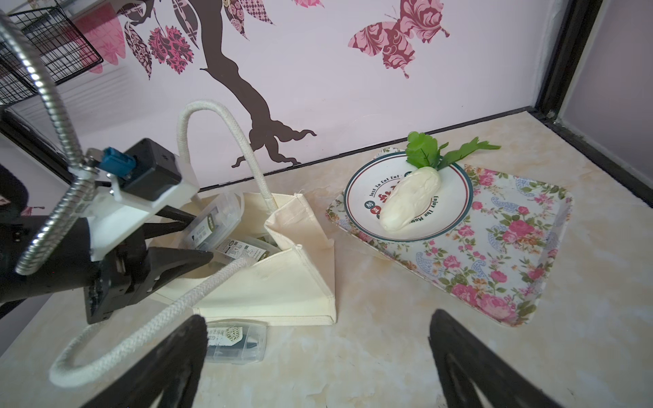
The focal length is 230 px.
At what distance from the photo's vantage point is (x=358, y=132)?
0.561 m

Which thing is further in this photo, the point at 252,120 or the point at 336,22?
the point at 252,120

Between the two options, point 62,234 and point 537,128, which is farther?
point 537,128

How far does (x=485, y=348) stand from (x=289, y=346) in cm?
28.9

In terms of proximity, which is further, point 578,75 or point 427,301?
point 578,75

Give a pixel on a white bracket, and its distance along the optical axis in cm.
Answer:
(141,208), 17.2 cm

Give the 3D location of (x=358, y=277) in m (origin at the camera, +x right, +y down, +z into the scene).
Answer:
(0.060, 0.113, 0.338)

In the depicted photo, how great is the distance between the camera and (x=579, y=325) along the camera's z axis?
0.767 feet

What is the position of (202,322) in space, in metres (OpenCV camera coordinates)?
(-0.048, 0.048, 0.094)

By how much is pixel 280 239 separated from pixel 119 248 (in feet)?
0.463

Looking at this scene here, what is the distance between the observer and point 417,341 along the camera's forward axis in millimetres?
266

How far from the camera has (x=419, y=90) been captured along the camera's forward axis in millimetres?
500

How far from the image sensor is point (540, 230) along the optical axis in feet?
0.991

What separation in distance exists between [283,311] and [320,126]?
0.396 meters

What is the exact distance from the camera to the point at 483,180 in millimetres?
379

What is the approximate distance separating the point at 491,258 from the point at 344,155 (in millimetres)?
375

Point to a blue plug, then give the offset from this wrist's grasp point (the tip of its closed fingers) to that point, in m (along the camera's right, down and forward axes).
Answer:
[116,164], offset (-0.135, -0.071, 0.057)

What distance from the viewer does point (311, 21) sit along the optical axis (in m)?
0.434

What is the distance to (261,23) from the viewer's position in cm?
43.8
